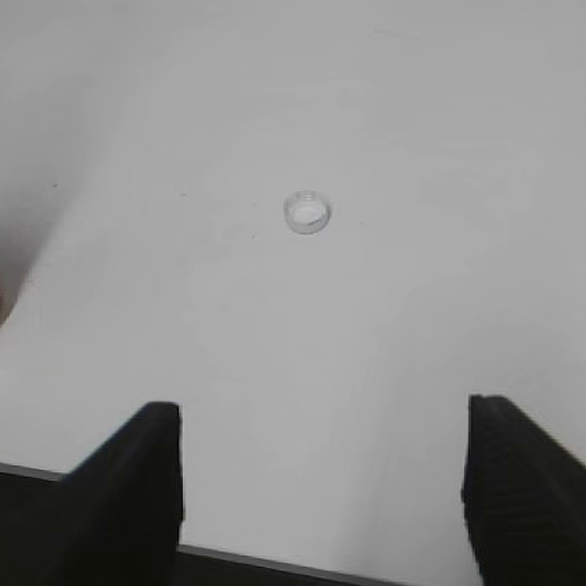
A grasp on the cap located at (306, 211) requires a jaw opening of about 3.2 centimeters.
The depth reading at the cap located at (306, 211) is 47.0 centimeters.
